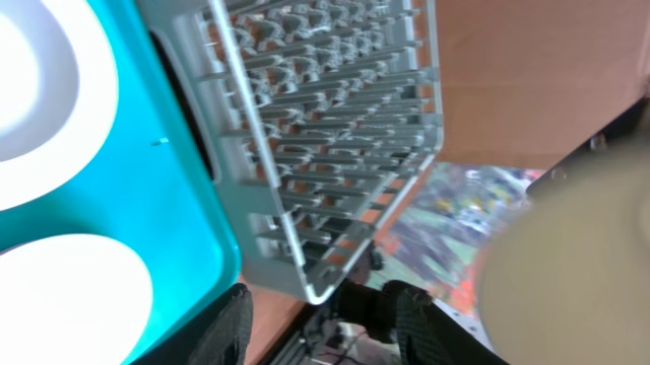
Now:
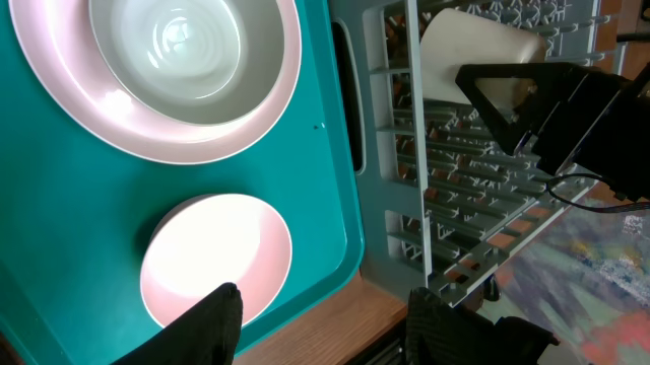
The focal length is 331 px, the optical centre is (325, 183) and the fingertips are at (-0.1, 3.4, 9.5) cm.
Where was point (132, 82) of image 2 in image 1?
out of view
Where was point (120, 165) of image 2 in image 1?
out of view
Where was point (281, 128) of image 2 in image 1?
[112, 149]
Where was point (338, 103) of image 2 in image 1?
[174, 115]
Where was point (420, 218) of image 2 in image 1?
[279, 215]
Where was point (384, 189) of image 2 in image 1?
[241, 193]
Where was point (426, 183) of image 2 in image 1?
[277, 180]
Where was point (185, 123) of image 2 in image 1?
out of view
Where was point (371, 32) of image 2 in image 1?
[188, 39]
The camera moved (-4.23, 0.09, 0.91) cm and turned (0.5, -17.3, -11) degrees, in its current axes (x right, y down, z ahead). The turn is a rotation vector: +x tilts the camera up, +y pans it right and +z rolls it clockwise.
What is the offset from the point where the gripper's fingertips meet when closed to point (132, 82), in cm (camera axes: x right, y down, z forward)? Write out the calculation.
In image 1: out of view, so can't triangulate
Depth ≈ 22.4 cm
Right of the camera ≈ -13.3 cm
Down from the camera ≈ -6.9 cm
Offset = (right, down, depth) − fingertips = (-13.3, -6.9, 22.4) − (-0.1, 3.4, 9.5) = (-13.2, -10.3, 12.9) cm
If I closed now, would that point be between the fingertips? no
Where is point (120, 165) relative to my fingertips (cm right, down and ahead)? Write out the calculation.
In image 1: out of view, so can't triangulate
Depth ≈ 24.4 cm
Right of the camera ≈ -15.3 cm
Down from the camera ≈ -1.3 cm
Offset = (right, down, depth) − fingertips = (-15.3, -1.3, 24.4) − (-0.1, 3.4, 9.5) = (-15.2, -4.7, 14.9) cm
If I closed now, would that point be between the fingertips? no
